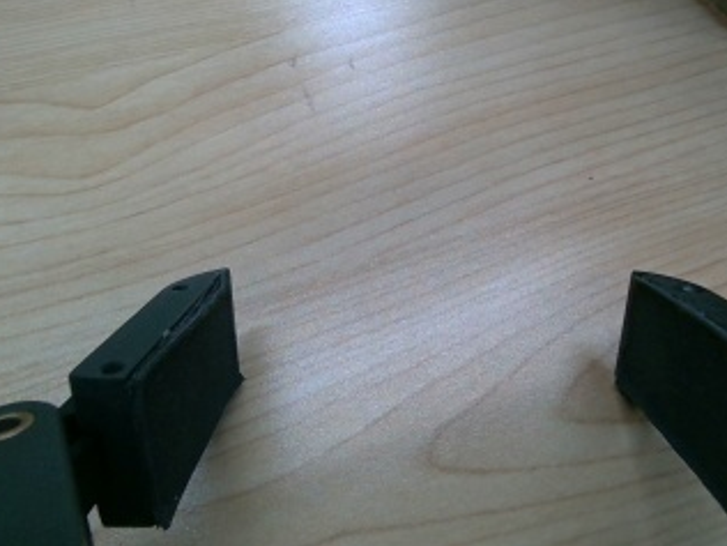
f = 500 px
### Find the distance between the point at (643, 169) and the camera. In inches, please. Return JSON.
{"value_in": 5.0}

### How far away from the viewer does the point at (371, 378) sit (inches)? Return JSON.
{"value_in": 4.1}

### How much distance separates the camera from the point at (693, 183) (inches)? Return JSON.
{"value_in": 4.9}

### distance from camera to the point at (484, 249) (inches)? Return JSON.
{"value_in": 4.6}

